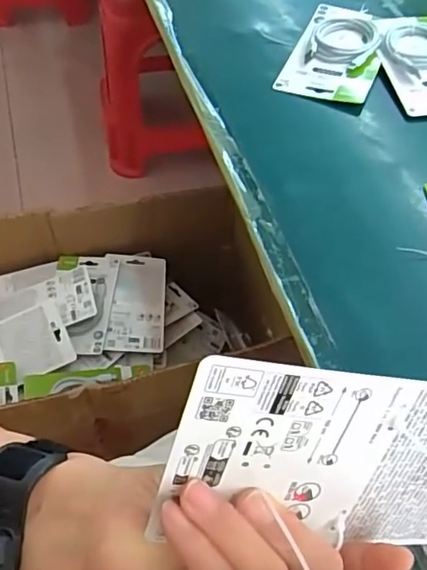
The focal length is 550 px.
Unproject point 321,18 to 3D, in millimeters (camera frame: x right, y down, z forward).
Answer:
(130, -320, 651)

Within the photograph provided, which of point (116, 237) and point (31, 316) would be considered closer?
point (31, 316)

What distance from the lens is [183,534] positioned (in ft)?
0.68

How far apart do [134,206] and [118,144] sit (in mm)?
818

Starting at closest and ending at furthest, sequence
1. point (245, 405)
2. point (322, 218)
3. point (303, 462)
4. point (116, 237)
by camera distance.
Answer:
1. point (245, 405)
2. point (303, 462)
3. point (322, 218)
4. point (116, 237)

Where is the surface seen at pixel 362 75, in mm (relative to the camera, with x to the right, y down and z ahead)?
(164, -230, 595)

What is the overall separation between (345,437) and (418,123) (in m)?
0.44

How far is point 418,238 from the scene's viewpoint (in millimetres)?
457

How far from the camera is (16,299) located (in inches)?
33.17

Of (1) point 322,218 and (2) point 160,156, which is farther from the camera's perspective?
(2) point 160,156

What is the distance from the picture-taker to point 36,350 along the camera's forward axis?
78.2 centimetres

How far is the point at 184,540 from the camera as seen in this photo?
8.15 inches

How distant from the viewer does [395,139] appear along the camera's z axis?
0.53 metres

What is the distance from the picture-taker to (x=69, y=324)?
0.80 meters

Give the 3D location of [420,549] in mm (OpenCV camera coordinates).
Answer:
(116, 149, 305)

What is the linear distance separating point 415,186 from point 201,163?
111.1 centimetres

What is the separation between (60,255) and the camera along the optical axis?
2.955 ft

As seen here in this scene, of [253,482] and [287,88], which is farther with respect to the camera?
[287,88]

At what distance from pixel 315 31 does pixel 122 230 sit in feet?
1.39

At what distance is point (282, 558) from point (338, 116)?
45.9 centimetres

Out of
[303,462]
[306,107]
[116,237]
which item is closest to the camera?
[303,462]

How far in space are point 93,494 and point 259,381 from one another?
117mm

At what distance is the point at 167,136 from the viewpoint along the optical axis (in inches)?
60.64
